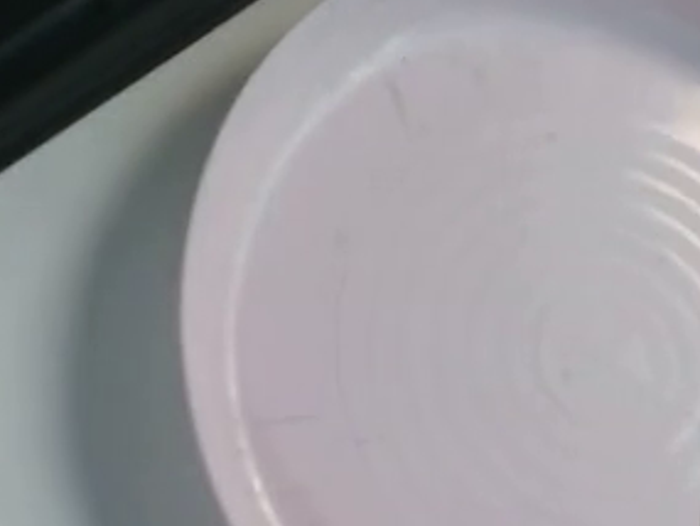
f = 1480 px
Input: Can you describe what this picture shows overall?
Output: A pale, pinkish-white round dish fills most of the view and is cut off at the edges of the frame. It sits on a light surface with a soft shadow to its left, and something dark crosses the top left corner.
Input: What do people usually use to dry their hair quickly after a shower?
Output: A hair dryer
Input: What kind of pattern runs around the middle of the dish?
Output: Faint concentric rings
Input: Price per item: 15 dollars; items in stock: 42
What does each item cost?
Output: 15 dollars
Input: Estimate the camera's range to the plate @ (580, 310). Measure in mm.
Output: 329
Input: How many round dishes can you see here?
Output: There is one round dish in view.
